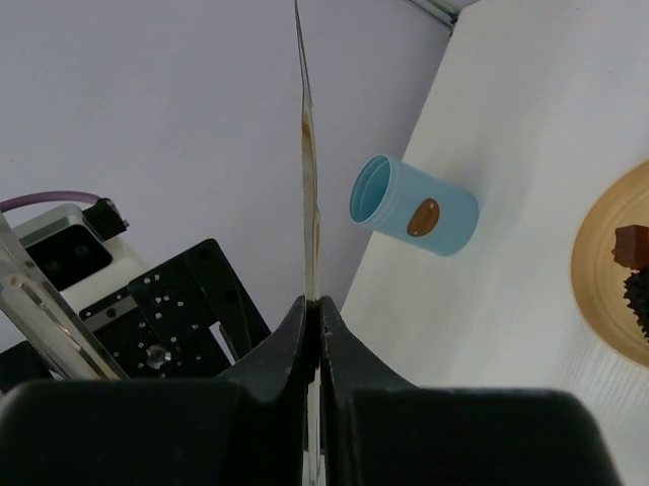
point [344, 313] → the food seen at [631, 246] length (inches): 21.9
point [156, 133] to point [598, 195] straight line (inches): 26.6
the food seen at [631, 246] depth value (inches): 13.2
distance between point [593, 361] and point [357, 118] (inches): 24.3
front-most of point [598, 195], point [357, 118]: point [598, 195]
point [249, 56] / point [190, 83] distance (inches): 4.8
